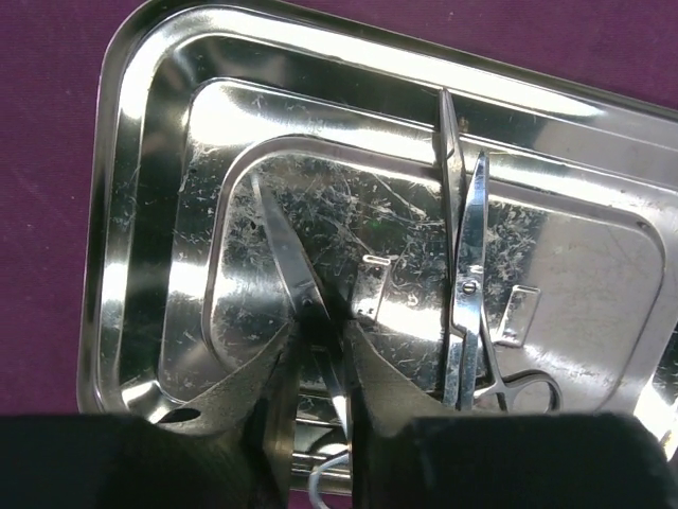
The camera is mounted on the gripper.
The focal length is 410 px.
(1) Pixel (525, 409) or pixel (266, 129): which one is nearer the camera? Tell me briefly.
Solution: Measured from the camera, the closer of pixel (525, 409) and pixel (266, 129) is pixel (266, 129).
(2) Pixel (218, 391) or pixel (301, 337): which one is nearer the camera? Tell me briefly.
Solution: Measured from the camera, the closer of pixel (218, 391) and pixel (301, 337) is pixel (218, 391).
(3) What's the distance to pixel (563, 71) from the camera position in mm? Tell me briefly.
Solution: Relative to the camera, pixel (563, 71) sits at a depth of 137 mm.
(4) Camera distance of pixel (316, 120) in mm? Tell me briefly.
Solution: In this image, the depth of pixel (316, 120) is roughly 135 mm.
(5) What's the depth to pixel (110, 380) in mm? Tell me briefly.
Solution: Pixel (110, 380) is at a depth of 149 mm.
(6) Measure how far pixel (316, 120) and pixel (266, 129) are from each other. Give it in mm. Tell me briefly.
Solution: Pixel (316, 120) and pixel (266, 129) are 16 mm apart.
